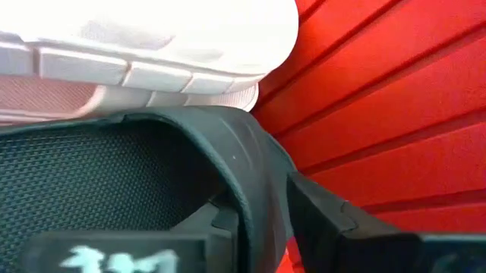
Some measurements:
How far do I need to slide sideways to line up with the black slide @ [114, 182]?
Maybe 7.7 centimeters left.

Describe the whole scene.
A dark item with a raised rim and a textured inner surface, which looks like a slide sandal, fills the lower left. White footwear-like items with grooved edges lie above it, and a bright red ridged surface is on the right. Blurry black parts, one with white markings, run along the bottom edge.

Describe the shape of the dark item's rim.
The rim is curved, bending round in a smooth arc.

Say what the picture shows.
The picture shows a close-up of dark and white footwear-like items beside a red ridged surface.

